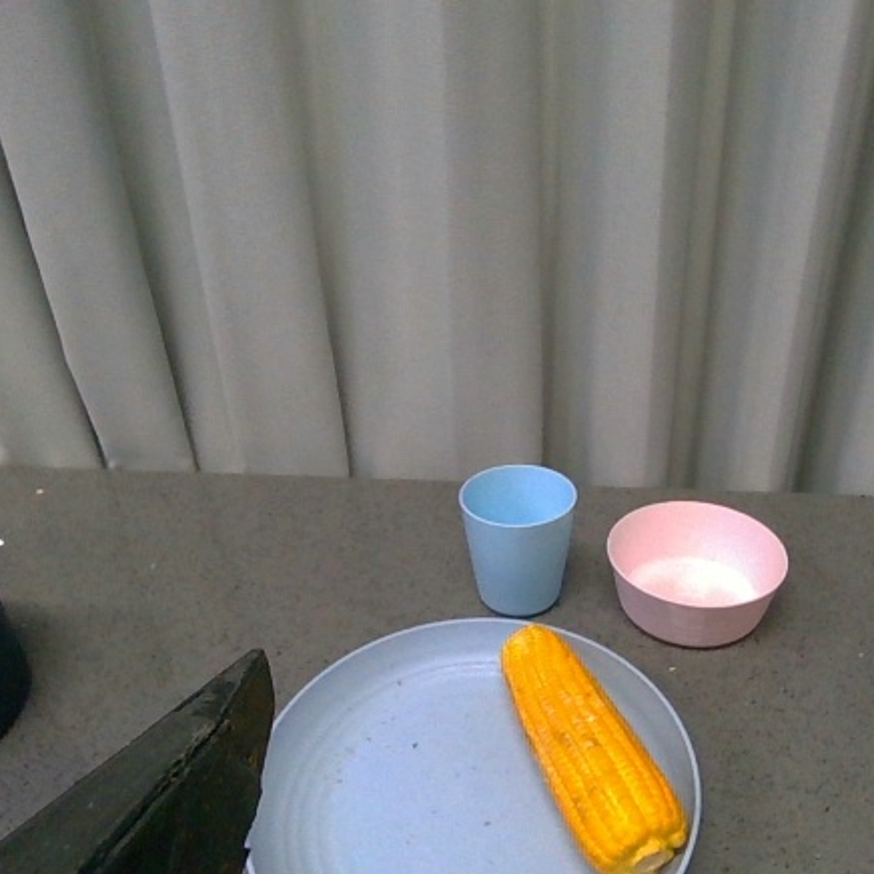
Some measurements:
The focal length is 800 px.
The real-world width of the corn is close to 48 millimetres.
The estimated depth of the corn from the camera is 357 millimetres.
